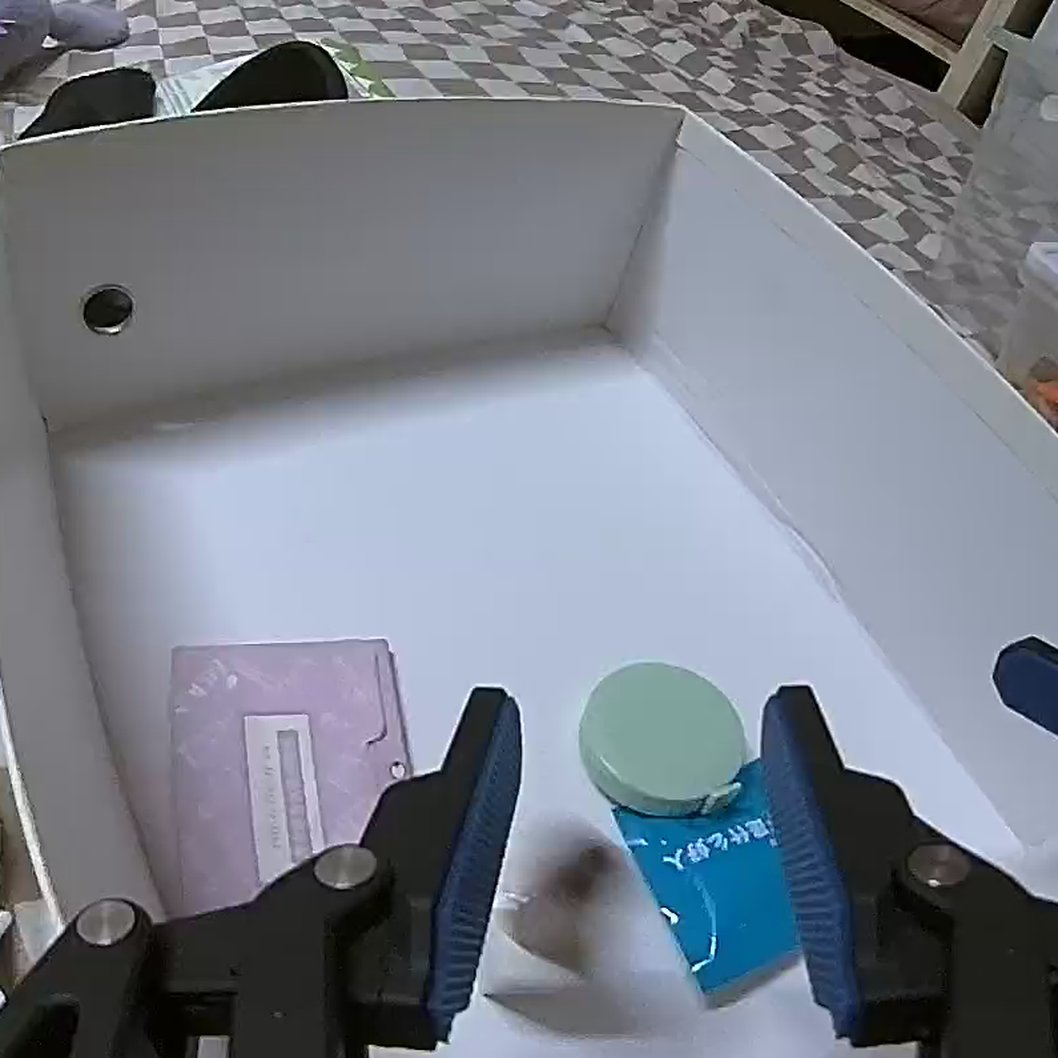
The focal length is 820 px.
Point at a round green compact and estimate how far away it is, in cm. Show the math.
Location: (664, 740)
Edges: (588, 696), (732, 786)
Size in pixels = sqrt((732 - 588)^2 + (786 - 696)^2) = 170 px
Physical size: about 4.9 cm
Distance = focal length * physical size / size in pixels = 820 * 4.9 / 170 = 23.6 cm
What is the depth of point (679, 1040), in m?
0.183
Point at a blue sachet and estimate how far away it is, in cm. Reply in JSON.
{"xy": [724, 884], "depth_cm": 20.4}
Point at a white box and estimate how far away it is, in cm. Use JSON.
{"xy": [325, 125], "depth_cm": 22.9}
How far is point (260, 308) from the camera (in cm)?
26.4
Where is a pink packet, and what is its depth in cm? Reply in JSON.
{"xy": [278, 764], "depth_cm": 19.6}
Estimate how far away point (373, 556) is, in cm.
25.8
